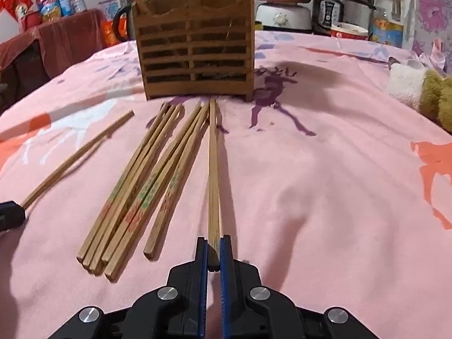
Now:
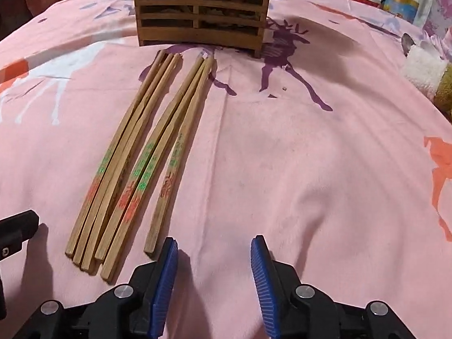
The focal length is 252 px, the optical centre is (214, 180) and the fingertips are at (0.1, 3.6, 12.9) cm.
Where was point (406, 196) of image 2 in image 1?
[394, 195]
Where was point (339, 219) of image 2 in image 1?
[325, 222]
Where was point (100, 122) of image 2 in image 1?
[113, 160]
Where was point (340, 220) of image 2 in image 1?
[325, 223]
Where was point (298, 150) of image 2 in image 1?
[284, 169]
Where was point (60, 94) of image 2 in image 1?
[79, 141]
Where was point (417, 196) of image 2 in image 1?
[406, 193]
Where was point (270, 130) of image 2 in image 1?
[258, 156]
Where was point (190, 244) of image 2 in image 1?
[184, 247]
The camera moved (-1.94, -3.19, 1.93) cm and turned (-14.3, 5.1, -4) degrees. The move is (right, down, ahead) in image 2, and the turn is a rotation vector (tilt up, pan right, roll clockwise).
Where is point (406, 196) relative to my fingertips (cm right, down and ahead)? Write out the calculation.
Match in image 1: (394, 195)
Lens distortion: large, but it mostly cancels out here
Corrected for the turn = (394, 195) rotated by (14.3, -5.1, 4) degrees = (364, 144)
Disparity in y = 144 − 196 = -52 px
Pixels from centre = 144 − 180 = -36 px
Depth = (focal length × move down − pixels from centre × move ahead) / disparity = (252 × (-3.19) − (-36) × 1.93) / (-52) = (-803.88 − (-69.48)) / (-52) = -734.4 / (-52) = 14.1 cm
Right of the camera ≈ 13.7 cm
Down from the camera ≈ 1.1 cm
Offset = (right, down, depth) − fingertips = (13.7, 1.1, 14.1) − (0.1, 3.6, 12.9) = (13.6, -2.5, 1.2) cm
Between the fingers? no
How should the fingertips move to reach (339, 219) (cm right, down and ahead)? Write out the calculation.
Match in image 1: (325, 222)
Lens distortion: large, but it mostly cancels out here
Corrected for the turn = (325, 222) rotated by (14.3, -5.1, 4) degrees = (297, 165)
Disparity in y = 165 − 219 = -54 px
Pixels from centre = 165 − 180 = -15 px
Depth = (focal length × move down − pixels from centre × move ahead) / disparity = (252 × (-3.19) − (-15) × 1.93) / (-54) = (-803.88 − (-28.95)) / (-54) = -774.93 / (-54) = 14.4 cm
Right of the camera ≈ 7.9 cm
Down from the camera ≈ 2.5 cm
Offset = (right, down, depth) − fingertips = (7.9, 2.5, 14.4) − (0.1, 3.6, 12.9) = (7.8, -1.1, 1.5) cm
Between the fingers? no
